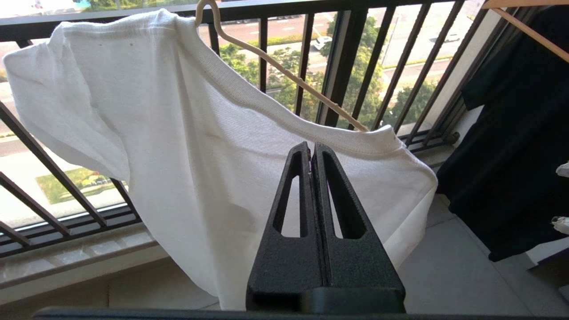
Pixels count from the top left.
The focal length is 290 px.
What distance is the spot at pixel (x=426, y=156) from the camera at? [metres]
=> 1.46 m
